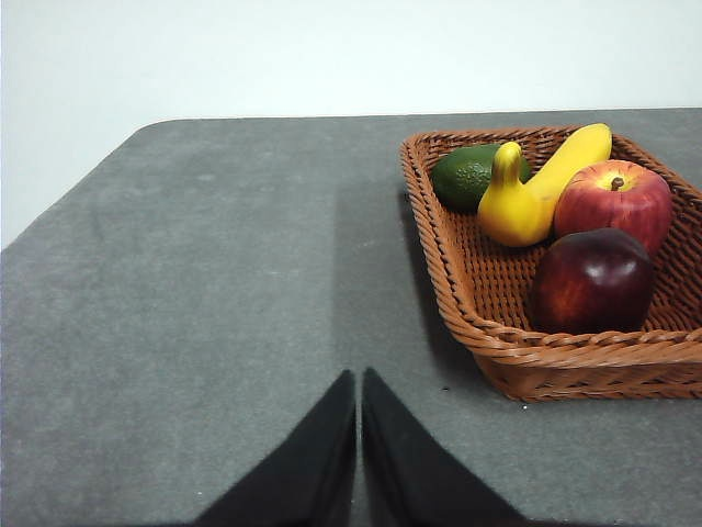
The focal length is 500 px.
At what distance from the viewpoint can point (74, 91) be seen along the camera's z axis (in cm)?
68.8

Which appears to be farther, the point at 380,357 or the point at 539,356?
the point at 380,357

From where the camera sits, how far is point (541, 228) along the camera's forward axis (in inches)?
13.80

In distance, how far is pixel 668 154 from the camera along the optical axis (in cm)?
57.0

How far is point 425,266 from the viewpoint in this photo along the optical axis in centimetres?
38.1

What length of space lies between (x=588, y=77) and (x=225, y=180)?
1.759 ft

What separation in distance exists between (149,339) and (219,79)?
0.485 metres

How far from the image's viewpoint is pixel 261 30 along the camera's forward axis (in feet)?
2.166

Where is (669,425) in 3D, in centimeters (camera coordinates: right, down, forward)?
(15.7, 8.1, 25.3)

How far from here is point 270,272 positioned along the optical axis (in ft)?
1.240

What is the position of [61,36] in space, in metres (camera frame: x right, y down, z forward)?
(-0.388, -0.297, 0.651)

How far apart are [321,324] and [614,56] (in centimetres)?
63.2

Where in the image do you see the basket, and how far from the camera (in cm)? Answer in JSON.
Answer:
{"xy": [572, 354], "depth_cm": 21.4}

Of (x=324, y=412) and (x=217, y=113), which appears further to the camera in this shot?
(x=217, y=113)

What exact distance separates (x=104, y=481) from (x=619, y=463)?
0.240 metres

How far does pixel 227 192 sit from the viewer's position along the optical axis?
19.84 inches

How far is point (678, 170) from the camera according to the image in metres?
0.529

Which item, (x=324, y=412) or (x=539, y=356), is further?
(x=539, y=356)
